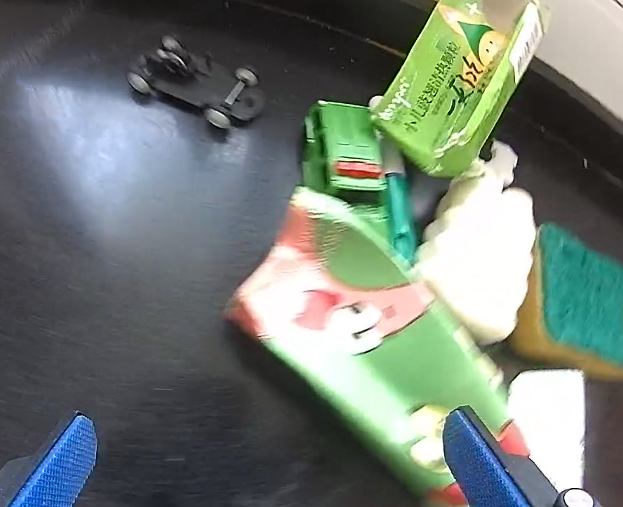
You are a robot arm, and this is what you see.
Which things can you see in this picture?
There is a black wheeled chassis, a green toy vehicle, a green carton, a red-and-green package, a lumpy white object, a sponge, a small white item and blue gripper fingertips on a dark surface.

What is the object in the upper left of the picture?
A small black wheeled chassis

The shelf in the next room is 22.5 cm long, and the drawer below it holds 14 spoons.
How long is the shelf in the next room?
The shelf in the next room is 22.5 cm long.

Can you tell how far the green toy truck at pixel <344, 152> is from the camera? Measure in millimetres.
Approximately 195 millimeters

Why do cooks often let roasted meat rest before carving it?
Resting helps the meat keep more of its juices when it is cut.

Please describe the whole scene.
A gripper with blue fingertips is over a dark, shiny surface with a mix of small items on it. Most of them are clustered toward the right, including colourful packaging, a toy vehicle and a sponge. The left side is mostly clear.

